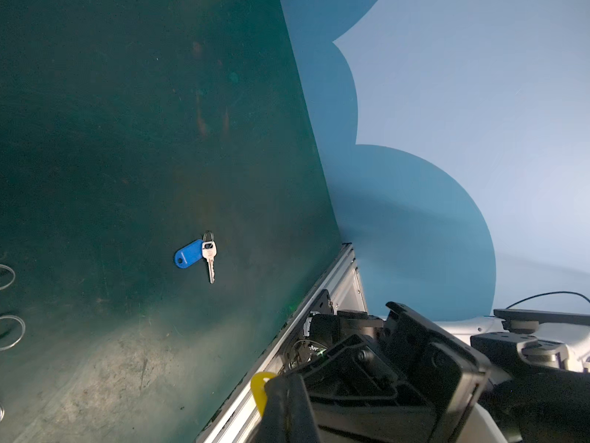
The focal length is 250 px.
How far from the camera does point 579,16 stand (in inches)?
17.07

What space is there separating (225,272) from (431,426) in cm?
28.6

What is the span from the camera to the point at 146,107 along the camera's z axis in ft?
0.94

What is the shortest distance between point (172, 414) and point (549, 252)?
73.7 cm

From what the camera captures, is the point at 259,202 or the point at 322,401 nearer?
the point at 322,401

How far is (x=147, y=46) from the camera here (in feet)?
0.99

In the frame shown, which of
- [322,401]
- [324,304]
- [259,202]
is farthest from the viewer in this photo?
[324,304]

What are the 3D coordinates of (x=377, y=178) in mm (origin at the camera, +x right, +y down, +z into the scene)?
(207, -96, 652)

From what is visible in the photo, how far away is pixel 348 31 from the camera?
58.1 centimetres

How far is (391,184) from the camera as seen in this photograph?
0.64 metres

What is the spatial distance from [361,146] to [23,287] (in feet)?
2.08

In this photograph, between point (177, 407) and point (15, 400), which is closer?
point (15, 400)

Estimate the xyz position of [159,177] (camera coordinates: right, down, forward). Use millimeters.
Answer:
(-158, -46, 287)

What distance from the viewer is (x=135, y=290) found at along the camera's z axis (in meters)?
0.25

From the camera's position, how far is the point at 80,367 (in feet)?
0.65

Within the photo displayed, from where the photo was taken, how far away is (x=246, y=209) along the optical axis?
398 mm

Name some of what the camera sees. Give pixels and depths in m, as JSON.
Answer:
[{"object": "blue-tagged key", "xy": [210, 257], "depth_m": 0.324}]

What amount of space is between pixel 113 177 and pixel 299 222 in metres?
0.34
